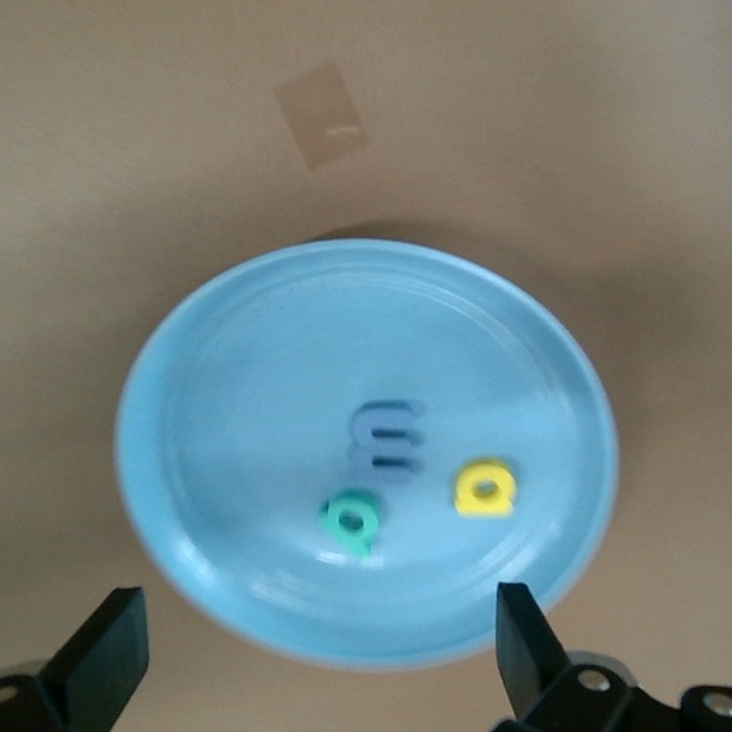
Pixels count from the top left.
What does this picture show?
Three small letter-shaped pieces lie on a round plate on a plain tan surface, with the dark tips of a gripper at the bottom edge.
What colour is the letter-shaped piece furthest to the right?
Yellow
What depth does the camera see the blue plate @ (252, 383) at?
Approx. 243 mm
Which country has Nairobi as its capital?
Kenya
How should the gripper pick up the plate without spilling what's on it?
Grip it gently by the rim and keep it level while lifting.
